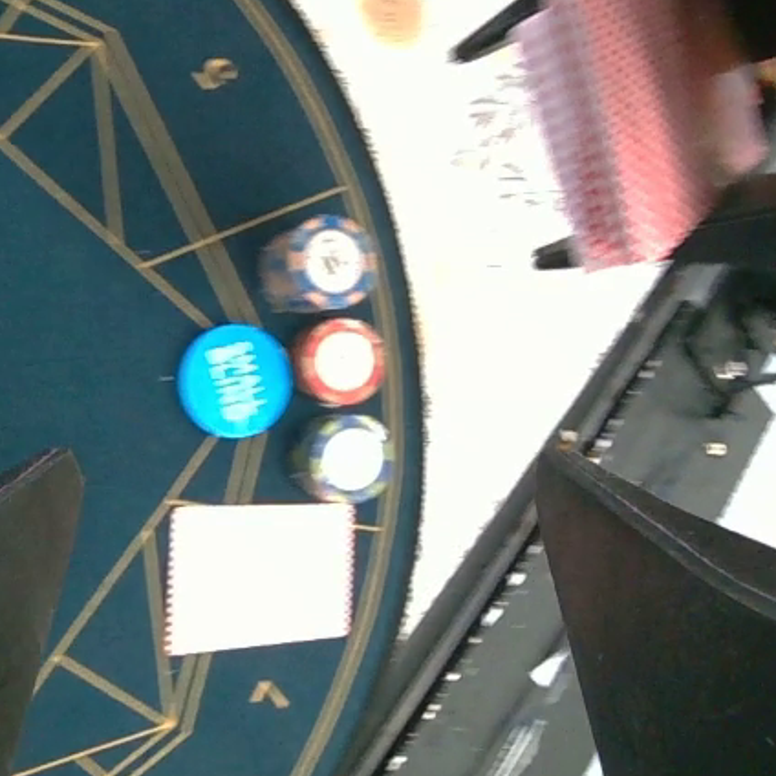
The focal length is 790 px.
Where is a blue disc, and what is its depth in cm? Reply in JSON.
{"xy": [235, 381], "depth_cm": 34.7}
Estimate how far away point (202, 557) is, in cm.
34.2
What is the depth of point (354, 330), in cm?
36.4
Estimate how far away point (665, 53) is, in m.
0.190
